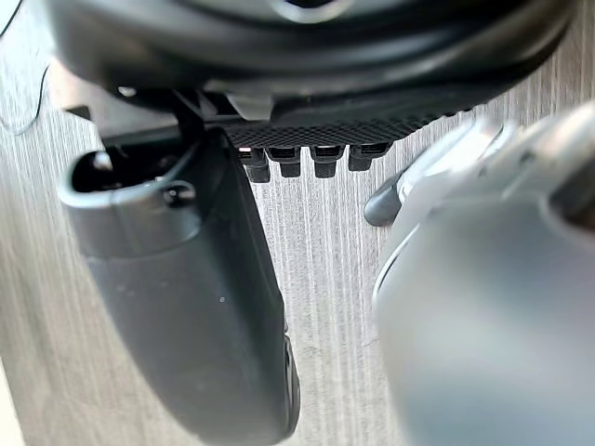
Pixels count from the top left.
Question: please estimate depth for the point at (353, 128)
Use centimetres. No need to be exact. Return JSON.
Answer: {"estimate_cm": 8}

Question: Check if the point at (220, 385) is closer to camera than the point at (515, 377). Return JSON.
Answer: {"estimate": true}

Question: Who's closer to the camera, the point at (557, 426) or the point at (457, 108)? Return JSON.
Answer: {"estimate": "point at (457, 108)"}

Question: Estimate the distance from the camera to the point at (324, 229). Use centimetres. No need to be exact. Return JSON.
Answer: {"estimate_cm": 63}

Question: For this image, determine the depth of the point at (569, 403). Use centimetres. No need to be exact. Return JSON.
Answer: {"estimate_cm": 12}

Question: Give me the direct distance from the point at (457, 108) to the point at (569, 403). Use centimetres. No need to be exact. Return JSON.
Answer: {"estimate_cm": 14}

Question: what is distance between the point at (353, 128) and the point at (515, 377)
Use centimetres. No need to be exact. Return JSON.
Answer: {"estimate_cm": 15}

